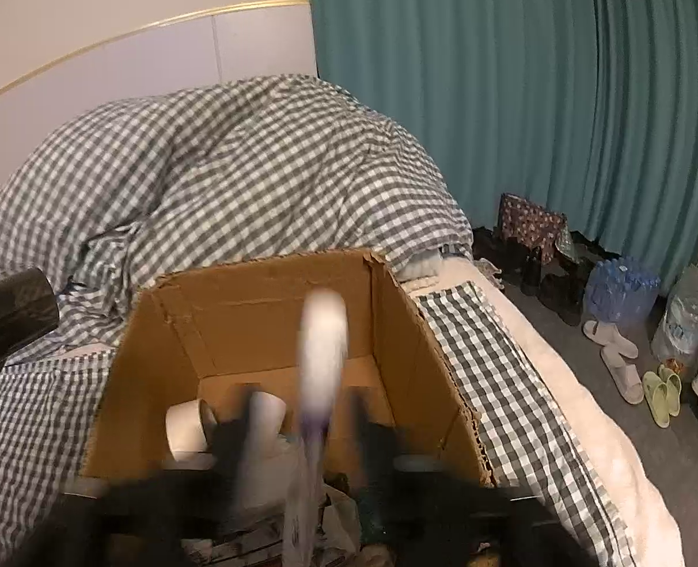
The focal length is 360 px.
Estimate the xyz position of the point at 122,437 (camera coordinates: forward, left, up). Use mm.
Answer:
(193, 155, -107)

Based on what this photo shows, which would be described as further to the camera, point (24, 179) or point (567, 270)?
point (567, 270)

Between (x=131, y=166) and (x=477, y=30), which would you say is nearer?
(x=131, y=166)

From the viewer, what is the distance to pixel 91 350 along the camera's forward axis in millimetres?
434

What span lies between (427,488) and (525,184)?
1.961 m

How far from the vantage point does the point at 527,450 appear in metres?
0.282

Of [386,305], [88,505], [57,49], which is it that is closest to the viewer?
[88,505]

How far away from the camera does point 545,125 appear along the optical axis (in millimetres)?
1491

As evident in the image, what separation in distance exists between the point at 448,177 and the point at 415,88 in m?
0.453

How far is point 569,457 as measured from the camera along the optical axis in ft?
0.854

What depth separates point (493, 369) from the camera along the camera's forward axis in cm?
36.9

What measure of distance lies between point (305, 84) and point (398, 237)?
29.7 centimetres

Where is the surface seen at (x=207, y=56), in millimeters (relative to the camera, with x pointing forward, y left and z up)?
(951, 446, 779)

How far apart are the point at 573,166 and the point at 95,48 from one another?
7.481ft

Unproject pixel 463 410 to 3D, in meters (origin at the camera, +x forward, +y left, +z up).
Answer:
(0.177, -0.063, -0.067)

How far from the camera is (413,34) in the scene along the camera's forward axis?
1.122 metres

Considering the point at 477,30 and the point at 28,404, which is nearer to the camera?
the point at 28,404

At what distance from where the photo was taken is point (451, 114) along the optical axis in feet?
4.508

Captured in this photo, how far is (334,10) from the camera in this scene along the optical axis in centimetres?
100.3

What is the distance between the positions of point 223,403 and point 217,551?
0.615 ft

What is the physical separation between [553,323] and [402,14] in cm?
135.4

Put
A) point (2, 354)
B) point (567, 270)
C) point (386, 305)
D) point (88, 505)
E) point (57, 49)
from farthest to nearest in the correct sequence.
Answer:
point (567, 270) → point (57, 49) → point (386, 305) → point (2, 354) → point (88, 505)

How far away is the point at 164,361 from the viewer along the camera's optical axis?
29.5 cm
